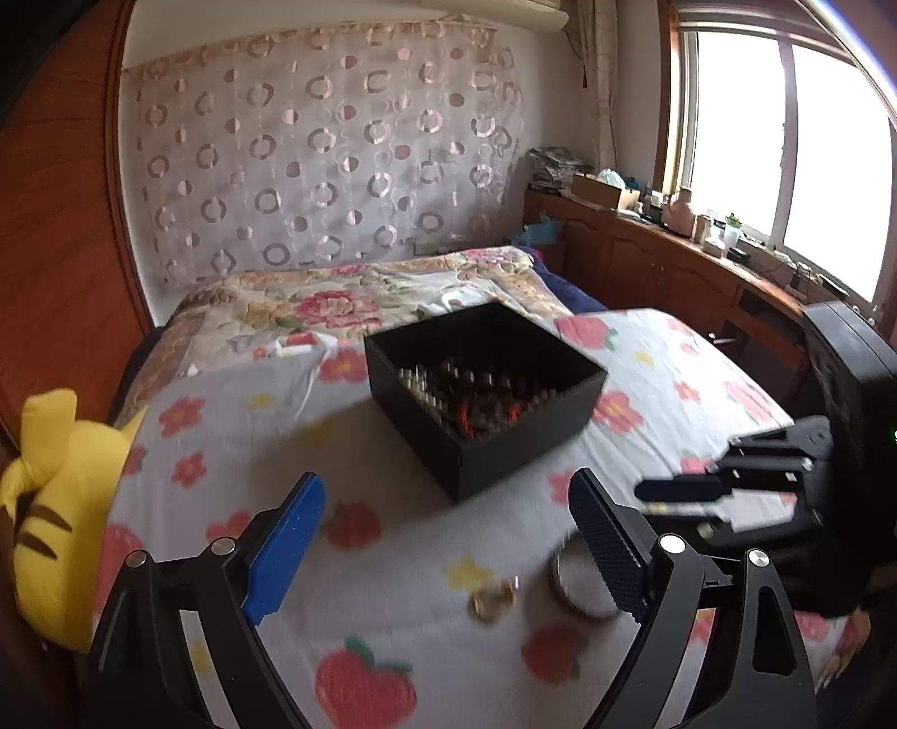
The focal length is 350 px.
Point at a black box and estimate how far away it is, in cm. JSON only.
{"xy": [490, 335], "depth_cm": 30.4}
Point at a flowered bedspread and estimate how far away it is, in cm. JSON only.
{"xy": [371, 638], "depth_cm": 13.4}
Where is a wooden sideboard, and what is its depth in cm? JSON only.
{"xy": [624, 262], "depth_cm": 144.8}
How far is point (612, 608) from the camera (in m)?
0.14
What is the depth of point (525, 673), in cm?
12.0
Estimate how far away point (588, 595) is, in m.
0.15
